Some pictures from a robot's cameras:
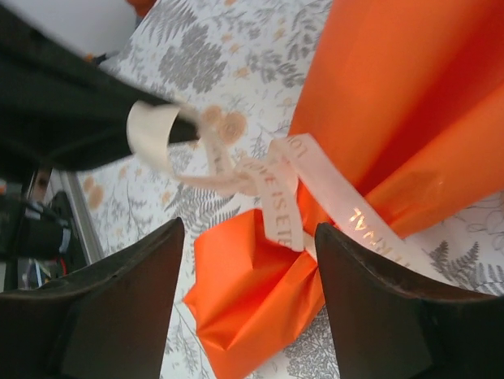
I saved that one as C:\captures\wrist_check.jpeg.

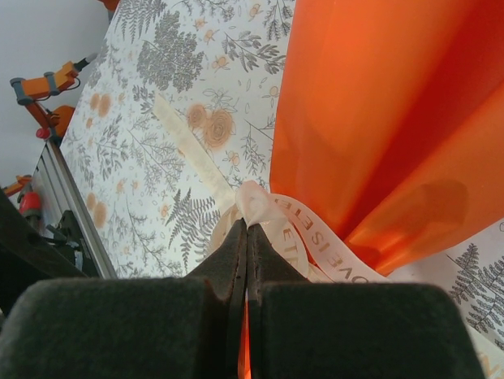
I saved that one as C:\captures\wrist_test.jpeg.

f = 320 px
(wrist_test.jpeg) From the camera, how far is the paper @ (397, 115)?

16.0 cm.

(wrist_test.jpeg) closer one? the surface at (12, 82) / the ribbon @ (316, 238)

Going with the ribbon @ (316, 238).

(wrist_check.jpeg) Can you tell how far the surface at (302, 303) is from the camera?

Close to 22.9 cm.

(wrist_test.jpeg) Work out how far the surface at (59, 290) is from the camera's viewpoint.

The surface at (59, 290) sits about 3.4 cm away.

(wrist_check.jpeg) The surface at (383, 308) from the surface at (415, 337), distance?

1.4 cm or so.

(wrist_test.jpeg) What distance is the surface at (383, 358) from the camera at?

Maybe 3.0 cm.

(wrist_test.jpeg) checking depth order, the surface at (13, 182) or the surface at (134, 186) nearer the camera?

The surface at (134, 186) is closer to the camera.

